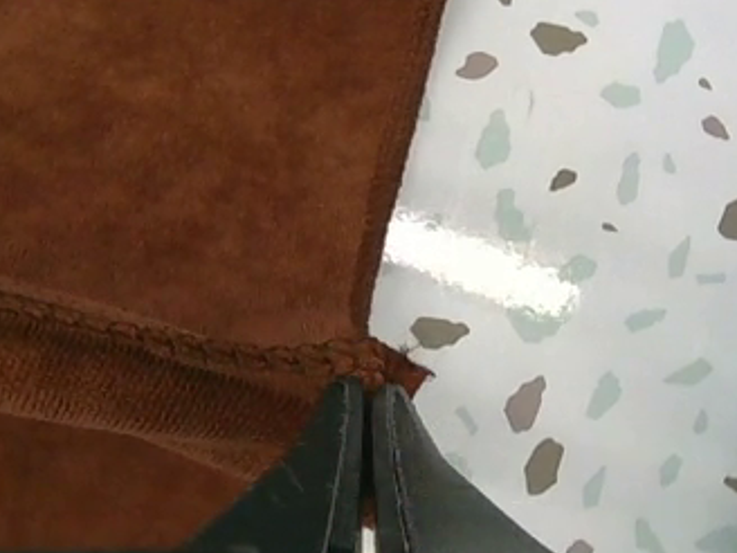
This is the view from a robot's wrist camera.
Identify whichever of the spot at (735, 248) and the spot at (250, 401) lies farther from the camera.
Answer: the spot at (735, 248)
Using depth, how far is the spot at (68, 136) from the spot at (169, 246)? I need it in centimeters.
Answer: 4.6 centimetres
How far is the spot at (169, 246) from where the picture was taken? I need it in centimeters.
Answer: 27.6 centimetres
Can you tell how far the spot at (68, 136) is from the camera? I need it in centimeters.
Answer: 27.4 centimetres
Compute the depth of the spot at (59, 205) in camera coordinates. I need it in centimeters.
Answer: 27.3 centimetres
